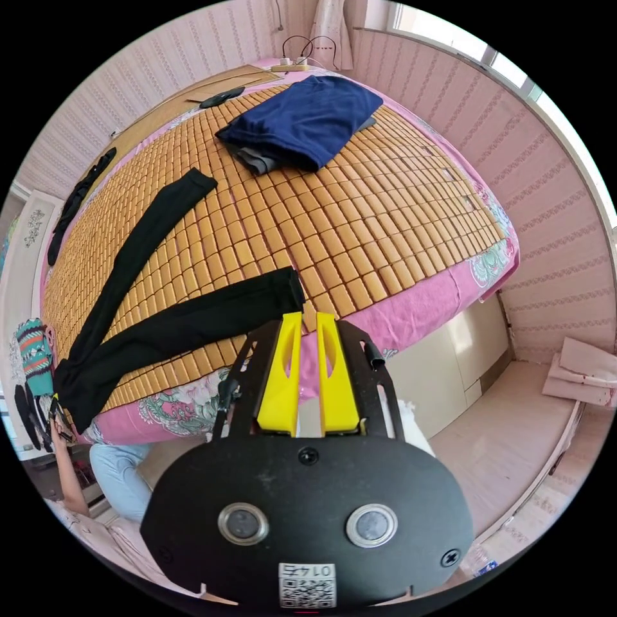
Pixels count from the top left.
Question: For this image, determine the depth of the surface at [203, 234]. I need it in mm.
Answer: About 215 mm from the camera.

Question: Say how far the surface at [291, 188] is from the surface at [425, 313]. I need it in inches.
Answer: They're about 9.7 in apart.

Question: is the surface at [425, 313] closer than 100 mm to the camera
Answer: no

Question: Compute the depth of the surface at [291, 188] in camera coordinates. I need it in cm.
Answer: It's about 21.8 cm away.

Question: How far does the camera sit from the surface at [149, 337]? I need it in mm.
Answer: Depth: 200 mm.

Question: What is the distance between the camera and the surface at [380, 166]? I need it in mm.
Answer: Depth: 223 mm.

